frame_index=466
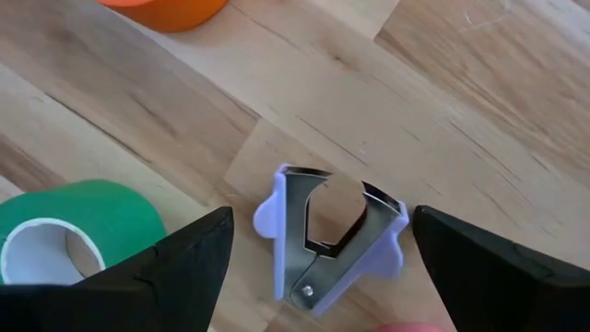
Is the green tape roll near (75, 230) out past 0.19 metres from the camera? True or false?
false
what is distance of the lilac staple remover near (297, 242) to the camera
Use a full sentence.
In camera coordinates, the lilac staple remover near (297, 242) has a depth of 0.102 metres.
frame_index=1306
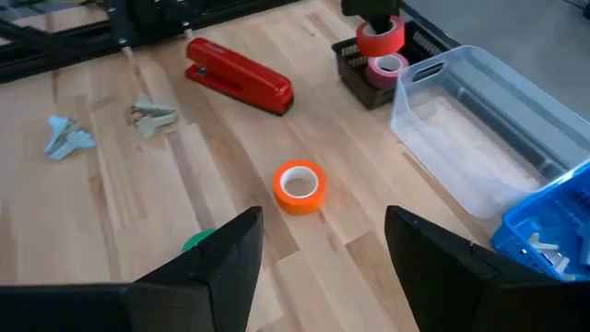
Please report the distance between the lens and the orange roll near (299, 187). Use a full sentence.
Along the camera's viewing axis, the orange roll near (299, 187) is 0.369 metres out.
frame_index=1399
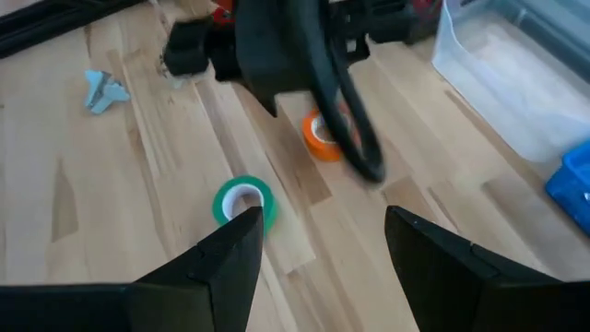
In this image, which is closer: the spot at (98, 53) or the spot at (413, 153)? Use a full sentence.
Between the spot at (98, 53) and the spot at (413, 153), the lens is nearest to the spot at (413, 153).
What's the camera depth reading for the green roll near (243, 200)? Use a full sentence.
The estimated depth of the green roll near (243, 200) from the camera is 0.329 metres.
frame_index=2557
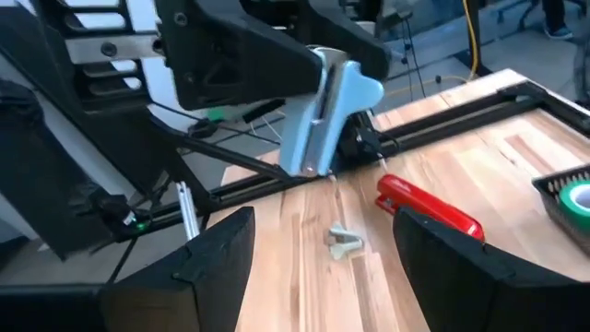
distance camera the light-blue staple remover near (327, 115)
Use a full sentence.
In this image, the depth of the light-blue staple remover near (327, 115) is roughly 0.125 metres.
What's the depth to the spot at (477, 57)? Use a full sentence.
The photo places the spot at (477, 57) at a depth of 2.424 metres.
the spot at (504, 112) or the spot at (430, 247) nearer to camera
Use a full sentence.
Comparing the spot at (504, 112) with the spot at (430, 247), the nearer to the camera is the spot at (430, 247).
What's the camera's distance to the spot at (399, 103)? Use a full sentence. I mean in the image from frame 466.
The spot at (399, 103) has a depth from the camera of 0.108 metres.
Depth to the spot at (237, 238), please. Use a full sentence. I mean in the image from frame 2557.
The spot at (237, 238) is at a depth of 0.082 metres.
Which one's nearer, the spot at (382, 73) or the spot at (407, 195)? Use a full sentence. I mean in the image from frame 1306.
Checking the spot at (382, 73) against the spot at (407, 195), the one with less depth is the spot at (407, 195).
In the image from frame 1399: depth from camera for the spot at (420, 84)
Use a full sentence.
The distance between the lens and the spot at (420, 84) is 0.366 metres.
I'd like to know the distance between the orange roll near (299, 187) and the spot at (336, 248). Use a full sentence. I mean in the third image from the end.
The distance separating the orange roll near (299, 187) and the spot at (336, 248) is roughly 0.087 metres.
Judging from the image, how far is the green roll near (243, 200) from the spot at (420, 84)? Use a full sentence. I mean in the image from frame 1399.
As the crow flies, the green roll near (243, 200) to the spot at (420, 84) is 0.256 metres.
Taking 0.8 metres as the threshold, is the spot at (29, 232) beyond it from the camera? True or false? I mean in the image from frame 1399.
false
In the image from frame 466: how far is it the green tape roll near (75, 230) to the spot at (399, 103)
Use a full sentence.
The distance separating the green tape roll near (75, 230) and the spot at (399, 103) is roughly 0.125 metres.
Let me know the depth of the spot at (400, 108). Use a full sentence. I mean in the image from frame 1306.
Looking through the camera, the spot at (400, 108) is about 0.376 metres away.
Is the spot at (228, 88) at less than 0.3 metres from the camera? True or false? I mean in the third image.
false
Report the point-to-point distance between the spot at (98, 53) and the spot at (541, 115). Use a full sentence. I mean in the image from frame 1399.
The direct distance between the spot at (98, 53) and the spot at (541, 115) works out to 0.611 metres.
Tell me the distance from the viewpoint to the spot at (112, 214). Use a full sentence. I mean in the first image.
The camera is separated from the spot at (112, 214) by 0.111 metres.
